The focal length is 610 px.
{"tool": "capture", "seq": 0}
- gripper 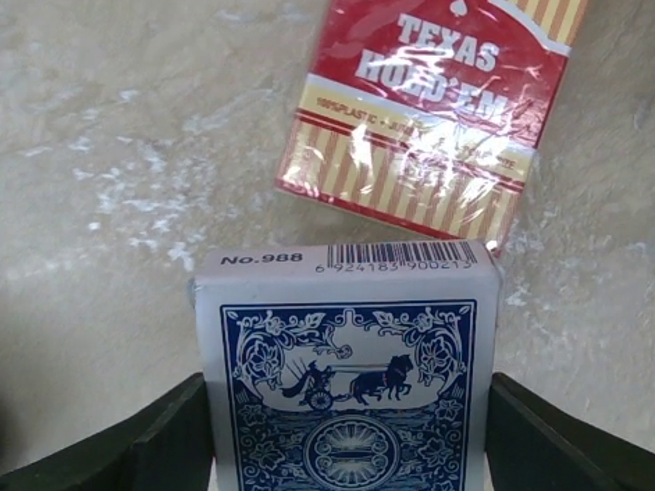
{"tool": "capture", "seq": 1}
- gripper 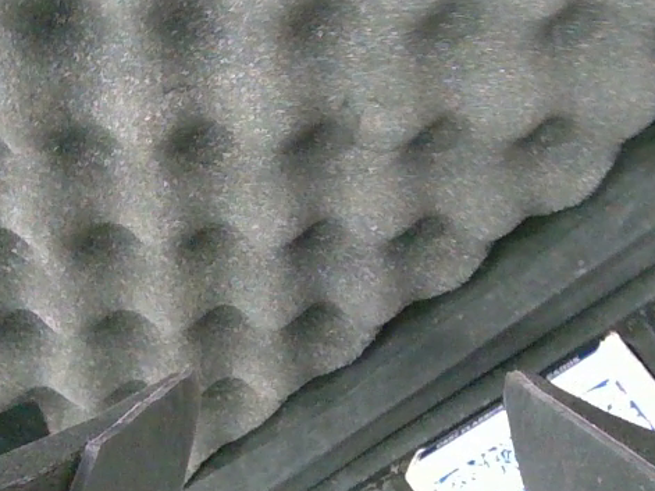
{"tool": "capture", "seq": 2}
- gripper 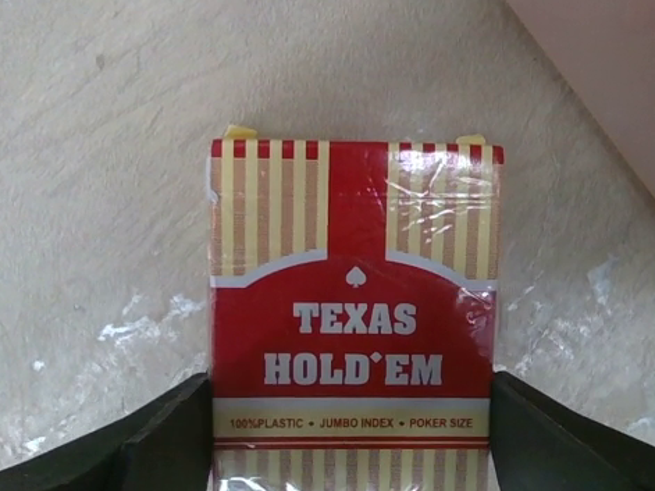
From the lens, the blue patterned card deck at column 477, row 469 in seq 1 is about 21.4 centimetres away.
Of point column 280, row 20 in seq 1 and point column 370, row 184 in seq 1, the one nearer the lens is point column 280, row 20 in seq 1.
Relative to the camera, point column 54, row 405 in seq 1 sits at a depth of 23.3 centimetres.
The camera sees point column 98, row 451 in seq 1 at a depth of 9.0 centimetres.
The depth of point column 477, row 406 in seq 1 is 21.5 centimetres.
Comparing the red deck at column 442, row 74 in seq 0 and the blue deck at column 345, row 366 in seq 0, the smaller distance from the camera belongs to the blue deck.
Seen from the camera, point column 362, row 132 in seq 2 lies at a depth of 15.2 centimetres.
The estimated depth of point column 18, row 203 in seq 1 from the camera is 18.7 centimetres.
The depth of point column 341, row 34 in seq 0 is 15.6 centimetres.
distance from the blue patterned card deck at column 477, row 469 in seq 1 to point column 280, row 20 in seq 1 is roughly 16.4 centimetres
